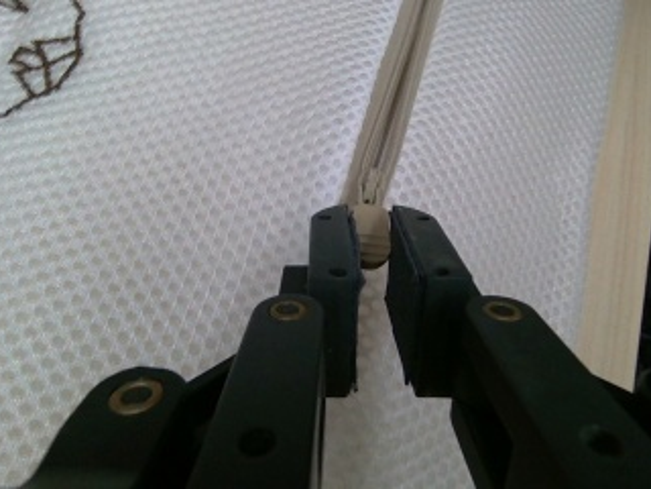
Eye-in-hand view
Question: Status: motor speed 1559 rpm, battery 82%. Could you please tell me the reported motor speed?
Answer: 1559 rpm.

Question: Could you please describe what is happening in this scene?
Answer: A dark two-fingered gripper has its fingers on either side of a small beige zipper pull. The zipper runs across white mesh fabric, which has some brown stitched line work near one corner. A strip of pale wood-like material runs along the right side.

Question: depth from camera for the zipper at pixel [401, 92]
Answer: about 0.14 m

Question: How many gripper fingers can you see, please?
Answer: Two fingers.

Question: How much distance separates the camera from pixel [151, 147]?
Answer: about 0.14 m

